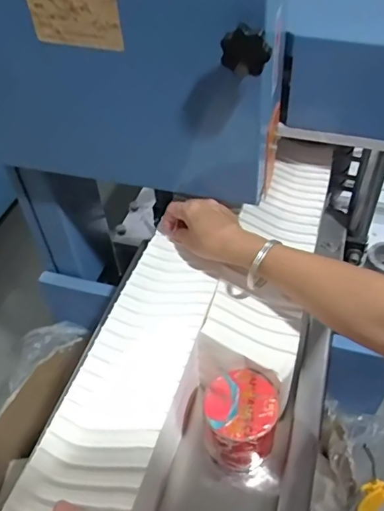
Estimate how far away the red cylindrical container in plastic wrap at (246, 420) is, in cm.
55.6
